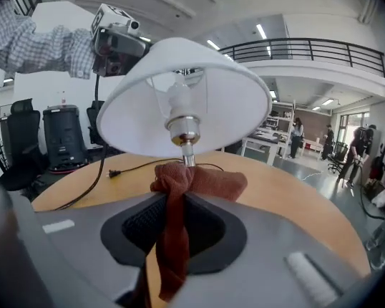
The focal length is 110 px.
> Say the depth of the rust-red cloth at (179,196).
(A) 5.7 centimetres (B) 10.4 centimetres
(B) 10.4 centimetres
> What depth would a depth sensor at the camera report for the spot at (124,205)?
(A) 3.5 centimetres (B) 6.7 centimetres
(B) 6.7 centimetres
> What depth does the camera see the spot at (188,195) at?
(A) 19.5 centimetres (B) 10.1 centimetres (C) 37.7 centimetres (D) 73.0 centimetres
(B) 10.1 centimetres
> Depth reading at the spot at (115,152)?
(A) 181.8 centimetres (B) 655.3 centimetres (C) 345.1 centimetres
(A) 181.8 centimetres
